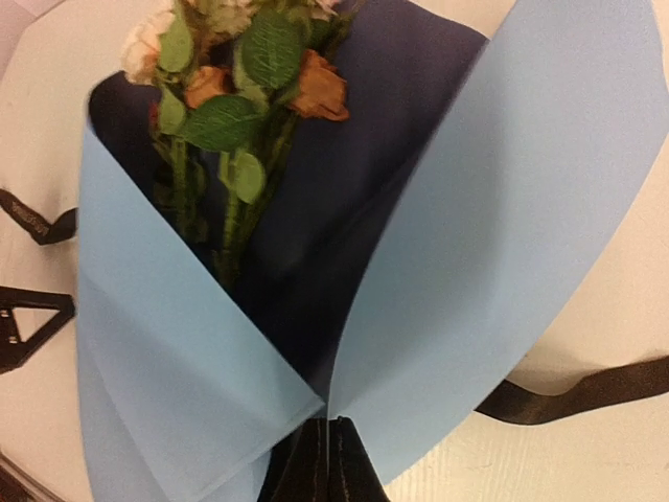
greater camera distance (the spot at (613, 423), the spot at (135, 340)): the spot at (135, 340)
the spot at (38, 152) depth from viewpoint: 12.8 inches
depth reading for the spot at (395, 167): 8.6 inches
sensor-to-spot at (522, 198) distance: 7.1 inches
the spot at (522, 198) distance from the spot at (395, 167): 3.2 inches
